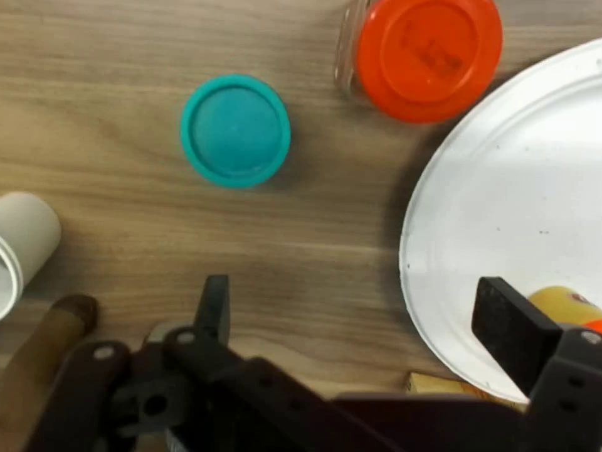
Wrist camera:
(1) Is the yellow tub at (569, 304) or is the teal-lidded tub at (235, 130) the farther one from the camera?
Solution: The yellow tub is further.
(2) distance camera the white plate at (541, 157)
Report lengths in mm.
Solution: Approximately 253 mm.
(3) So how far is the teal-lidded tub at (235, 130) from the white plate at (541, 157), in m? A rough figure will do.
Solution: I'd say 0.17 m.
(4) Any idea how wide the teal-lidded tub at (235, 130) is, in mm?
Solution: About 50 mm, judging by the image.
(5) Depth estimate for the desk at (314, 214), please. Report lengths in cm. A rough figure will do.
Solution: Approximately 28 cm.
